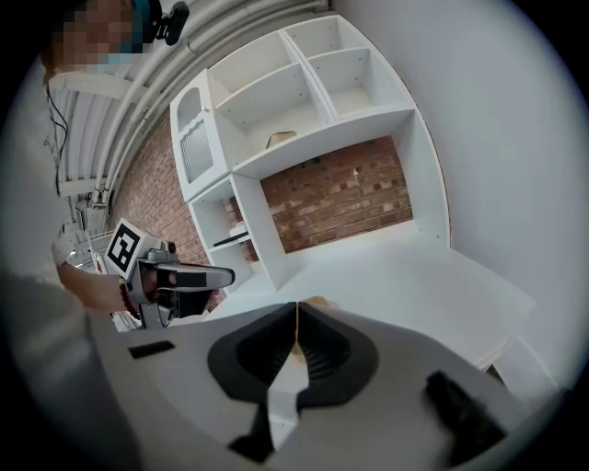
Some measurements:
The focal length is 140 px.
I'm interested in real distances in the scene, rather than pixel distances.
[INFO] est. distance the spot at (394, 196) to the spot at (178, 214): 1613 mm
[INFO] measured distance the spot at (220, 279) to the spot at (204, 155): 576 mm
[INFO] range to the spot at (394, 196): 646 mm
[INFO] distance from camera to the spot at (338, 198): 715 mm
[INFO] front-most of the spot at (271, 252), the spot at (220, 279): the spot at (220, 279)
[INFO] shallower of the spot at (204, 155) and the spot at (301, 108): the spot at (204, 155)
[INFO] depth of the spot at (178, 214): 1004 mm
